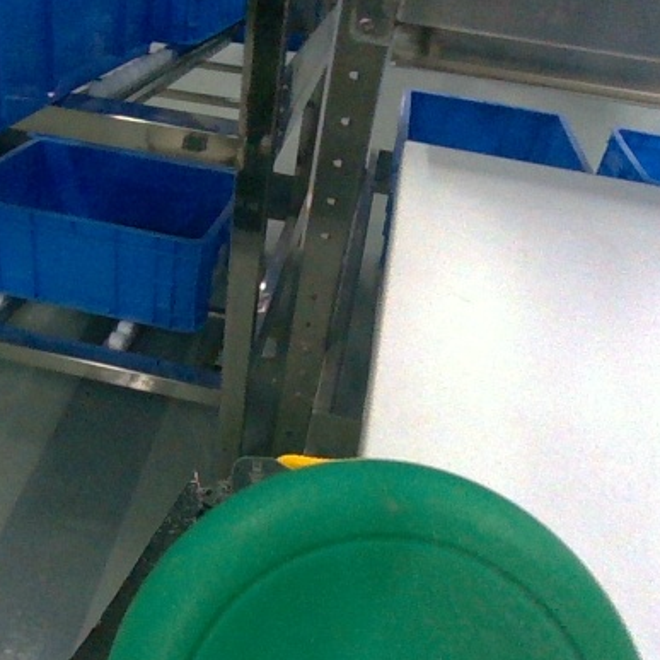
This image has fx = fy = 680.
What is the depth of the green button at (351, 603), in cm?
7.4
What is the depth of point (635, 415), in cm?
41.0
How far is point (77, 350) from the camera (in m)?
1.087
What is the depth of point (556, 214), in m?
0.558
